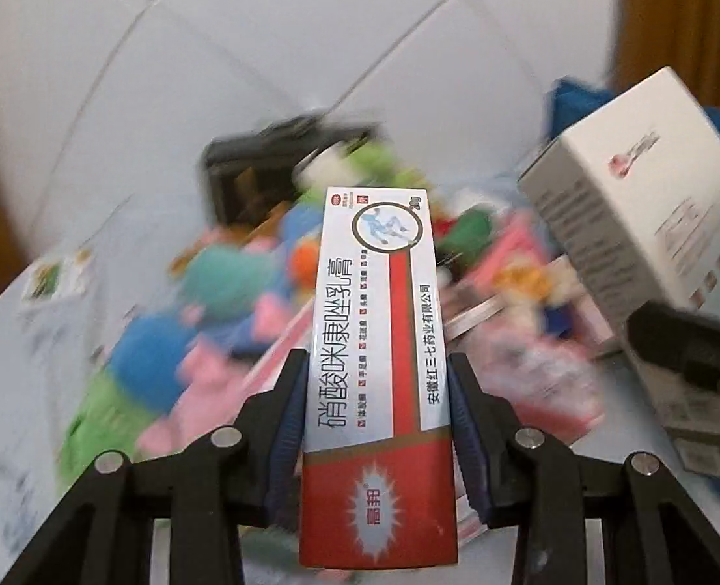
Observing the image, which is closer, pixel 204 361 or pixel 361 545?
pixel 361 545

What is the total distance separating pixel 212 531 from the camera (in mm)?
56

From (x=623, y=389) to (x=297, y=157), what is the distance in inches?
21.73

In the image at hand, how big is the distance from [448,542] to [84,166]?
2.923 feet

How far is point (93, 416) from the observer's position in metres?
0.326

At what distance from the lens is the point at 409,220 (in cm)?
13.9

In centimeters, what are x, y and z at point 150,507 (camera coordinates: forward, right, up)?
(6.9, -4.5, -4.7)

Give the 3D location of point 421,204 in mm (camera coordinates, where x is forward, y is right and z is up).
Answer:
(143, 22, 32)

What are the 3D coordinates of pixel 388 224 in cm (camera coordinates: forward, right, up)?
(13.8, 1.0, 2.4)

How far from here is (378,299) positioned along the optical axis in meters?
0.124

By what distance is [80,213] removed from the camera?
2.363 feet

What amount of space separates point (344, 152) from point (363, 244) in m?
0.396

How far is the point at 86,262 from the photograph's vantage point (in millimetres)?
602

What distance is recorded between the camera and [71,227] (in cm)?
73.2

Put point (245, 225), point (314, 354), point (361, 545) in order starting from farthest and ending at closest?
point (245, 225) → point (314, 354) → point (361, 545)

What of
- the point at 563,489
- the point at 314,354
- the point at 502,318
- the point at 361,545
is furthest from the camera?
the point at 502,318

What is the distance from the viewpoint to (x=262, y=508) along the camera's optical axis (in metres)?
0.069

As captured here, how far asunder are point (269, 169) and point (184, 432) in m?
0.389

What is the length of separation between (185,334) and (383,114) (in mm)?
613

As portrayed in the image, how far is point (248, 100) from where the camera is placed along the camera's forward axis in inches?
26.80

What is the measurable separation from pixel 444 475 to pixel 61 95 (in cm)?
88.0

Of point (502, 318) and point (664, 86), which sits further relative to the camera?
point (502, 318)

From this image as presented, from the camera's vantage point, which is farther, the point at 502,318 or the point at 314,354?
the point at 502,318
